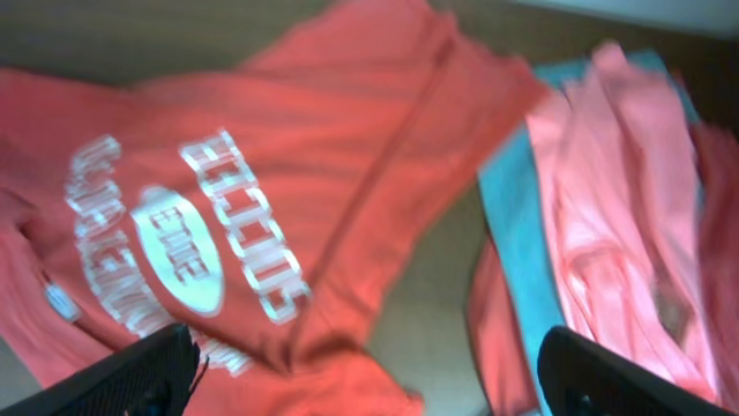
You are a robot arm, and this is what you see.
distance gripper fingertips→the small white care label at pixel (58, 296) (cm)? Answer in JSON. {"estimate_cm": 37.8}
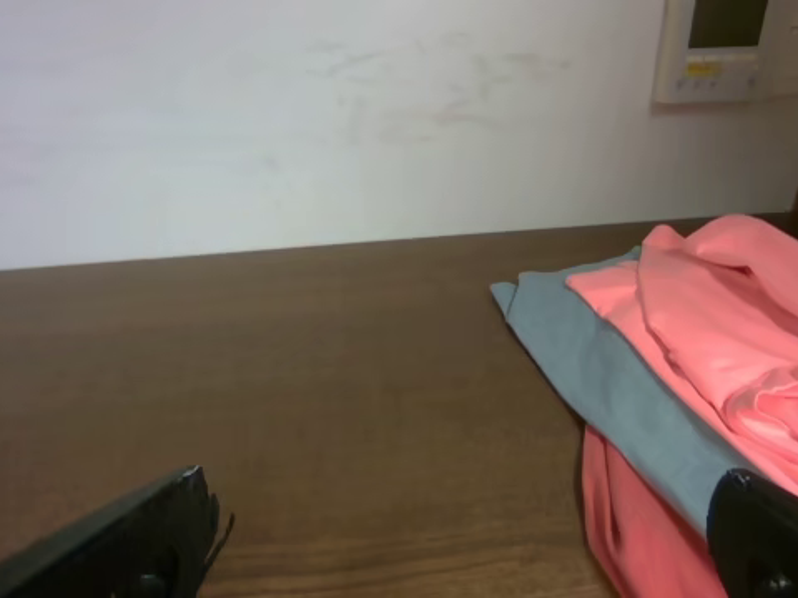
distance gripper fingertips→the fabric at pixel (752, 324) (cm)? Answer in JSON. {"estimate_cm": 36.3}
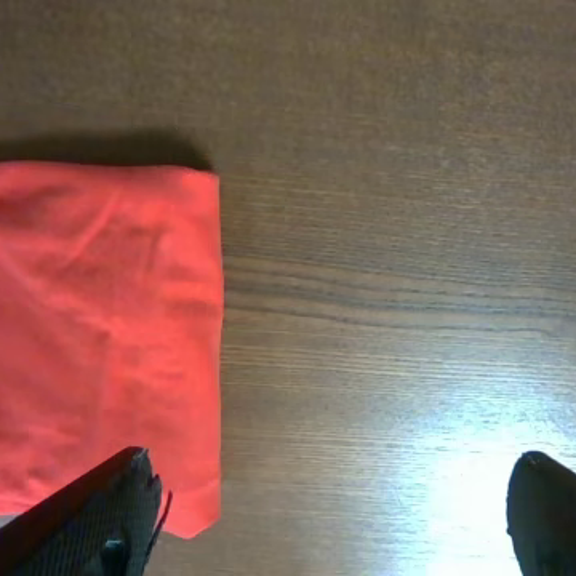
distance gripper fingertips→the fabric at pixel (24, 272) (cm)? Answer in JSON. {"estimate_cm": 21.4}
